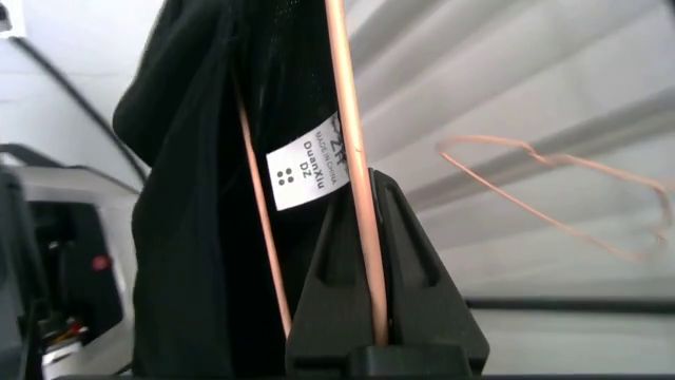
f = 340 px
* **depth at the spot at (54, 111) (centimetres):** 95.3
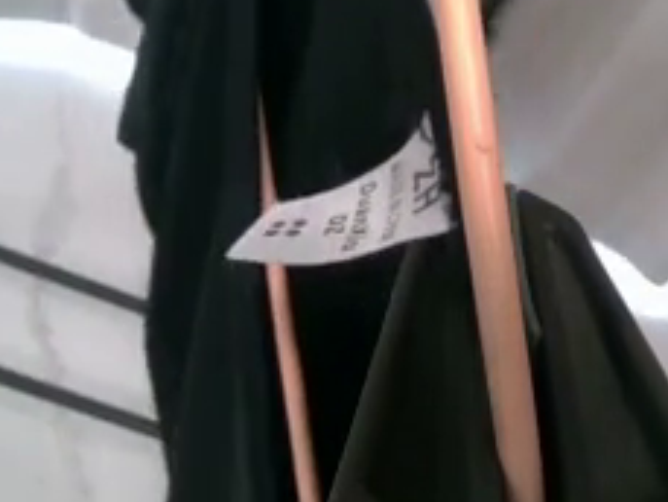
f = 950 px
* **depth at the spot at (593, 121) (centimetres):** 112.4
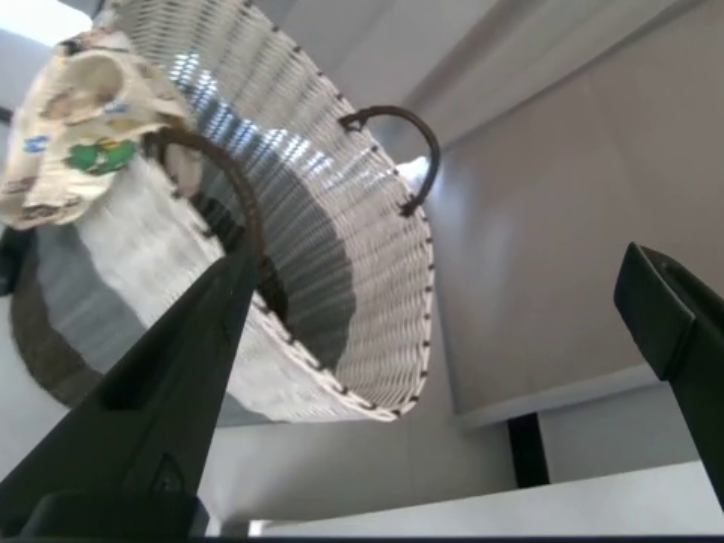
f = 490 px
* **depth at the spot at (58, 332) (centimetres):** 57.6
